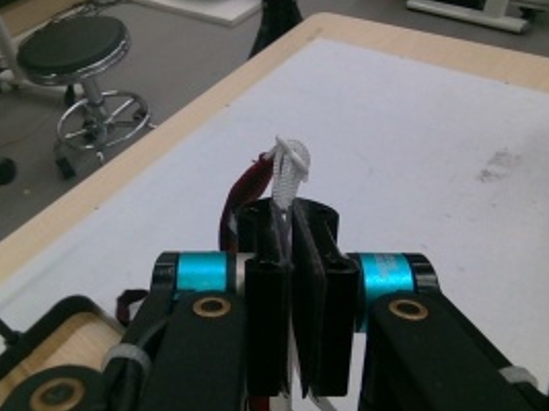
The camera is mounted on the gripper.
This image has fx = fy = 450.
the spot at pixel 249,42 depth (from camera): 204.7 cm
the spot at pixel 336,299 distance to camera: 7.7 cm
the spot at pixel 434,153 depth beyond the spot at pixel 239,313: 38.8 cm
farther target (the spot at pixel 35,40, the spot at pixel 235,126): the spot at pixel 35,40
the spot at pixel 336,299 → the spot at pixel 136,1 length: 276.3 cm
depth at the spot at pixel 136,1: 246.0 cm
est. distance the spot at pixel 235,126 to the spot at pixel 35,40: 105.4 cm
